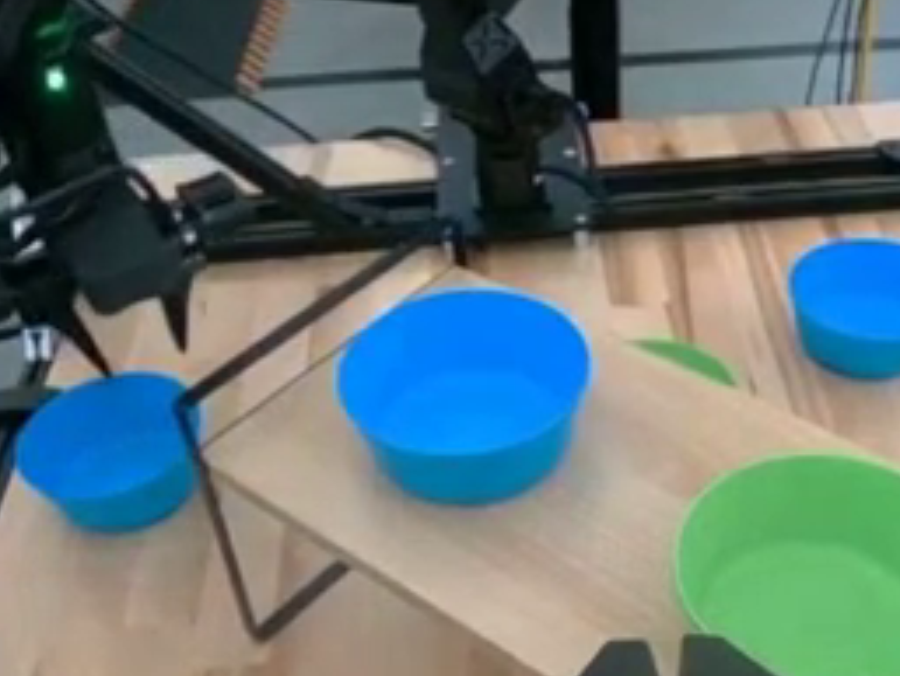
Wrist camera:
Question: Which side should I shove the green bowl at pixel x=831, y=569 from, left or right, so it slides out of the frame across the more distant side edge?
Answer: right

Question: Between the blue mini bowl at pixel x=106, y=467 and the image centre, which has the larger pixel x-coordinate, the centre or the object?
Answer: the centre

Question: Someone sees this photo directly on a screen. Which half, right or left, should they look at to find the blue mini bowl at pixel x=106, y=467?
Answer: left

